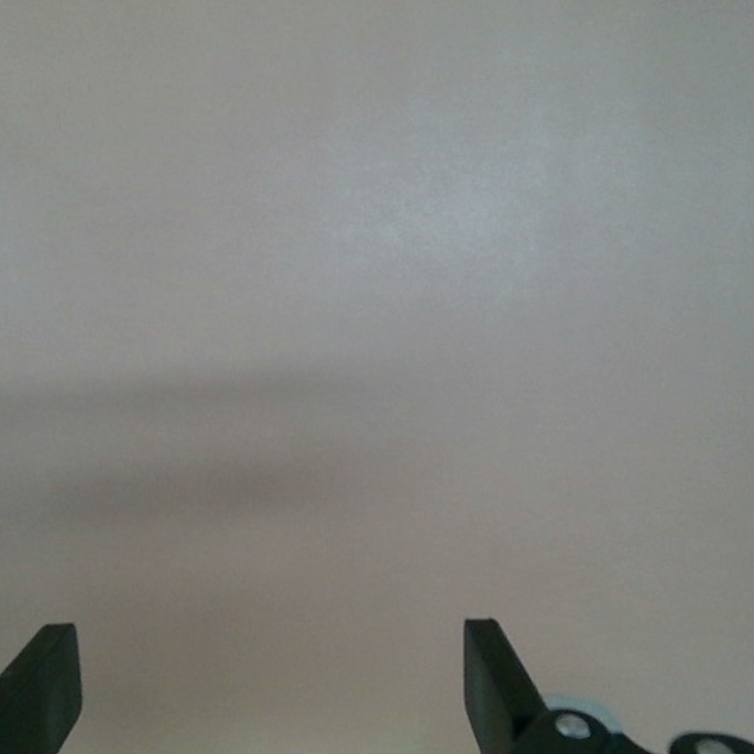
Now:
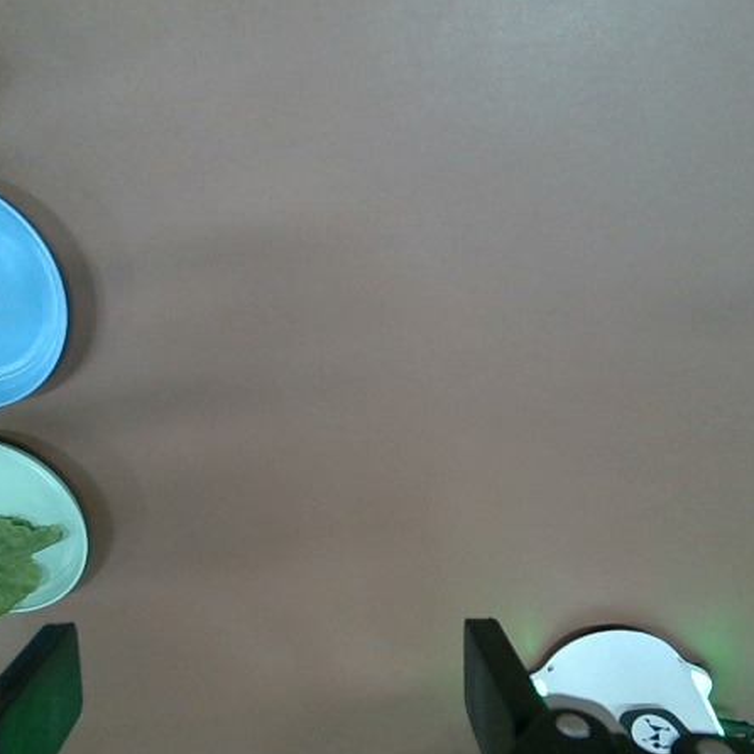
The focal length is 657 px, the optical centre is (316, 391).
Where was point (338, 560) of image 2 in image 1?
hidden
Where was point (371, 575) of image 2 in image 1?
[91, 725]
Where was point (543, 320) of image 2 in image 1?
[227, 508]
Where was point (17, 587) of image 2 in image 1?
out of view
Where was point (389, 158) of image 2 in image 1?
[104, 373]
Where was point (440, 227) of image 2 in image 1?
[143, 428]
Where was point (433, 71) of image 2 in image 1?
[136, 315]
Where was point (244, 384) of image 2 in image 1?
out of view
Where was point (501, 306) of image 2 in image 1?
[193, 494]
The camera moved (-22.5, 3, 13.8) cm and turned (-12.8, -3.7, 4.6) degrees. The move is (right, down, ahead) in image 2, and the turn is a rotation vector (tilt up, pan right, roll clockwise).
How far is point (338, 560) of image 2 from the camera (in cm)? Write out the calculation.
Match in image 1: hidden, so can't triangulate
Depth ≈ 63.1 cm
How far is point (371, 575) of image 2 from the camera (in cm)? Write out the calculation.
Match in image 1: (91, 725)
Lens distortion: small
Corrected for the turn = (91, 725) rotated by (12.8, 3.7, -4.6) degrees = (173, 566)
Disparity in x = 173 - 371 = -198 px
Pixels from centre = 173 - 316 = -143 px
Depth = (focal length · move right - pixels from centre · move ahead) / disparity = (657 · (-22.5) - (-143) · 13.8) / (-198) = (-14782.5 - (-1973.4)) / (-198) = -12809.1 / (-198) = 64.7 cm
